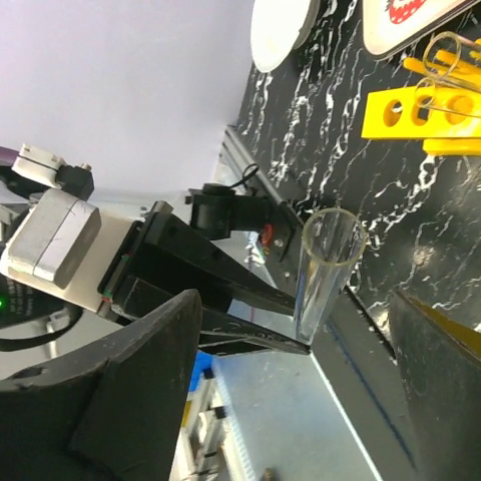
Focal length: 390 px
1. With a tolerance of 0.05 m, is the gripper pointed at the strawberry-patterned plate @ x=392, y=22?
No.
